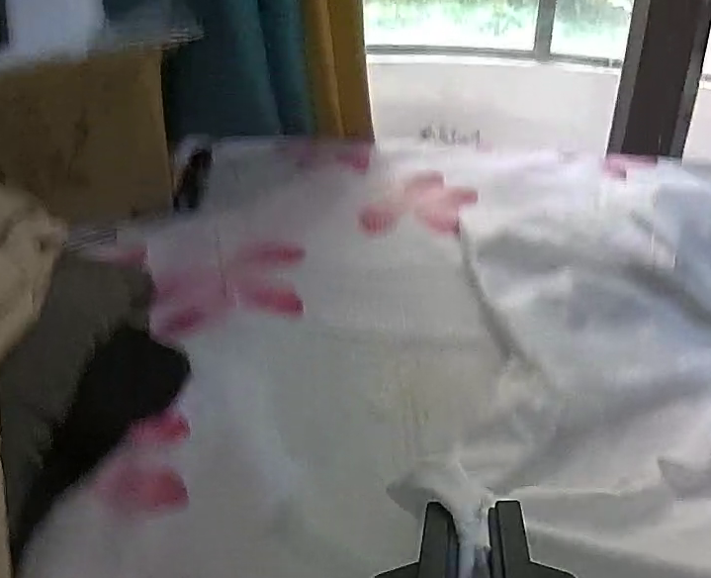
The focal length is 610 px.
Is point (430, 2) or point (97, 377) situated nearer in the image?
point (97, 377)

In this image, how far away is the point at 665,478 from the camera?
237 mm

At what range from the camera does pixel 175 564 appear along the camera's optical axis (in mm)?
212

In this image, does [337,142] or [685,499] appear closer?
[685,499]

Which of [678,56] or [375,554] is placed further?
[678,56]

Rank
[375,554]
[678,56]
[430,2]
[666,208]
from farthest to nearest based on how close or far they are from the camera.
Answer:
[430,2] → [678,56] → [666,208] → [375,554]

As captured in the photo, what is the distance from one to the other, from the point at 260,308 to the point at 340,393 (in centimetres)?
8.4

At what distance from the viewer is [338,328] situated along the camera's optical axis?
1.096 feet

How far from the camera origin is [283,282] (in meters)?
0.37

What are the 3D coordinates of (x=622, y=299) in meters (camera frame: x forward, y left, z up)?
(0.343, -0.159, -0.004)

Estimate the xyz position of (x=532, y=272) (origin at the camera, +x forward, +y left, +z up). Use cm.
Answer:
(37.6, -11.1, 1.1)

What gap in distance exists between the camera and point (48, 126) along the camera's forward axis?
0.37 metres

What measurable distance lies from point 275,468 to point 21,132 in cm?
29.6

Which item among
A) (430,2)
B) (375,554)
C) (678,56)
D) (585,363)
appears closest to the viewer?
(375,554)

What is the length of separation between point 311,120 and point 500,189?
0.589 feet

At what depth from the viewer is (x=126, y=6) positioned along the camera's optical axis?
0.48 m

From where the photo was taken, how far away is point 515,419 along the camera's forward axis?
27.0 cm

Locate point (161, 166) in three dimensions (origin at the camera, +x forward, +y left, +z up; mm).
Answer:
(420, 141, 89)

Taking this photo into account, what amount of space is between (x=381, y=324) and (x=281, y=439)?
97 mm

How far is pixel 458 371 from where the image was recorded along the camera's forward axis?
303 millimetres

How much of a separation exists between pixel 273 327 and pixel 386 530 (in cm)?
14.2

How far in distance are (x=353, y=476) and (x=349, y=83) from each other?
1.186 feet

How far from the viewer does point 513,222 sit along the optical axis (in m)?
0.43
